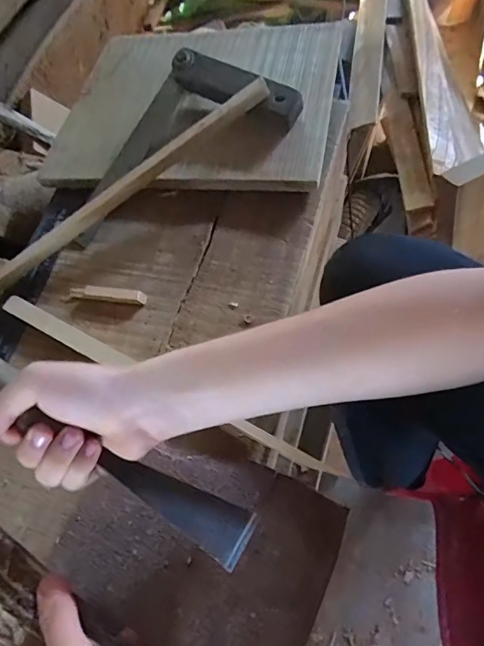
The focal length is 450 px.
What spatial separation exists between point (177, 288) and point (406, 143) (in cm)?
60.7

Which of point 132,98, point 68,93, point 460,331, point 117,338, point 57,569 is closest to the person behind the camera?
point 460,331

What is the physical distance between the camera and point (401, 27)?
3.313ft

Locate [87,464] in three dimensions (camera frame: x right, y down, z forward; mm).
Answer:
(-98, 90, 289)

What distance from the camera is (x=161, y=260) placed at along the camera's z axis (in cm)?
45.5

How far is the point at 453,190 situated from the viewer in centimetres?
55.3

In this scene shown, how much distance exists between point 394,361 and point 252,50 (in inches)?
17.53

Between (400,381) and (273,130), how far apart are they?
302 millimetres

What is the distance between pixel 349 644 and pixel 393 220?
846 millimetres

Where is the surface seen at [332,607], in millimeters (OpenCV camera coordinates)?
(169, 532, 849)

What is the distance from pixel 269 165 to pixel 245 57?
180mm

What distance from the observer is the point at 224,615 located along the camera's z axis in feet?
1.056

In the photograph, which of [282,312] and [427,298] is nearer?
[427,298]

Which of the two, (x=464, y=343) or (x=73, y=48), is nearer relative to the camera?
(x=464, y=343)

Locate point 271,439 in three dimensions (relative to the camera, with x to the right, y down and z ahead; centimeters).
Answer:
(2.3, 9.1, 35.4)

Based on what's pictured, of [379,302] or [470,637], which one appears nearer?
[379,302]

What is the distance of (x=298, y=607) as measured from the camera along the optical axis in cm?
32.7

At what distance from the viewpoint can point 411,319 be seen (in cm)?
27.1

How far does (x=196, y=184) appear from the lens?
1.561 feet

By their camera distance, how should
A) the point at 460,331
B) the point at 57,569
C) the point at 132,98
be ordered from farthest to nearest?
1. the point at 132,98
2. the point at 57,569
3. the point at 460,331

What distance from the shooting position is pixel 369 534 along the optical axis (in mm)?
887

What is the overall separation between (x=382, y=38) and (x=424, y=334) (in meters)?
0.986

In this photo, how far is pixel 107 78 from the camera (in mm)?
561
